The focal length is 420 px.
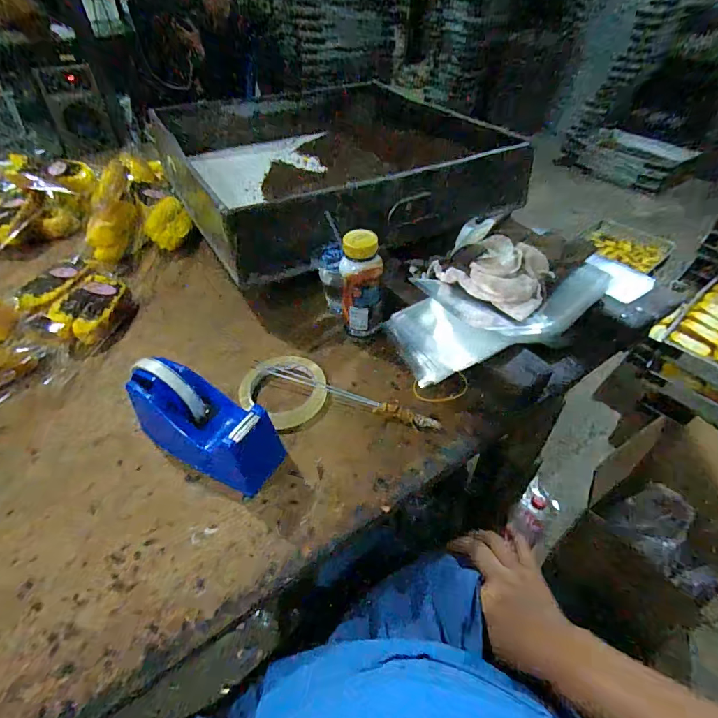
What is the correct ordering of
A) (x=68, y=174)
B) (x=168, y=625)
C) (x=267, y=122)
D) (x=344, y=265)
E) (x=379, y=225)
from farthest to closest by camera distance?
(x=267, y=122) > (x=68, y=174) > (x=379, y=225) > (x=344, y=265) > (x=168, y=625)

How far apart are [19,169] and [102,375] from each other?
0.514 m

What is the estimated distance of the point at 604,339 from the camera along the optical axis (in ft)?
1.744

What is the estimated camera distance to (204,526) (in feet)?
1.286

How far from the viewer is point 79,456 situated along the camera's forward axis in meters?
0.452

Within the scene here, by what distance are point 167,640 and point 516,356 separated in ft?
1.420

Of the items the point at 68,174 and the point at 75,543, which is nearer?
the point at 75,543

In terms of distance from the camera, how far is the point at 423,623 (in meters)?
0.398

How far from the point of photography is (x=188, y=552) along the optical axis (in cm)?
37.6

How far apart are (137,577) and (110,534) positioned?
0.173 feet

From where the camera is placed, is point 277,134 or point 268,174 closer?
point 268,174

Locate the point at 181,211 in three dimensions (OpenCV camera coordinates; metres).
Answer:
(-0.317, -0.264, 0.743)

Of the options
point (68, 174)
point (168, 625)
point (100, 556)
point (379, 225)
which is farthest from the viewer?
point (68, 174)

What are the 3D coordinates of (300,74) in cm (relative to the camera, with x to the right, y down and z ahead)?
(-13.4, -65.2, 95.4)

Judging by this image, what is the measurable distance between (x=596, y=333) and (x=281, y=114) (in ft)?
2.824

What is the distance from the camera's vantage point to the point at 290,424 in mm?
464

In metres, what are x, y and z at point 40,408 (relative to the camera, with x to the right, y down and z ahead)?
(-0.380, 0.060, 0.497)

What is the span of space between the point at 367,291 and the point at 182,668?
1.311ft

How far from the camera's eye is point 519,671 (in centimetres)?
39.9

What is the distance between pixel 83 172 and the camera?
807mm

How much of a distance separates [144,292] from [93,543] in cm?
39.3

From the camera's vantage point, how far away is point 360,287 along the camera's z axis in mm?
504

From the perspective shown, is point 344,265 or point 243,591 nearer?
point 243,591
